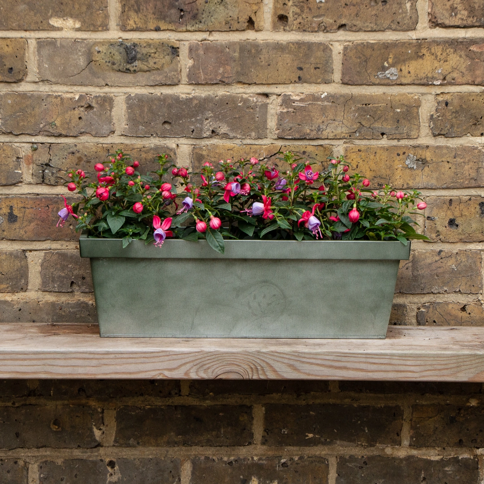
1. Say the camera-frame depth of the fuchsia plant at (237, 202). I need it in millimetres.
989 mm
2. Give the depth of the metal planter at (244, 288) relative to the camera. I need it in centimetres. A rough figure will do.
91 cm
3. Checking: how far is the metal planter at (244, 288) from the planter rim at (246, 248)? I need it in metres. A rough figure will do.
0.06 m
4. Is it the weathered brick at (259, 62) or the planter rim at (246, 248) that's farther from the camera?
the weathered brick
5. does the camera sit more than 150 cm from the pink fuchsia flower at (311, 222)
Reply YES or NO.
NO
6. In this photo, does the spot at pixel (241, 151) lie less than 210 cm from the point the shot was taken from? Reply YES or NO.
YES
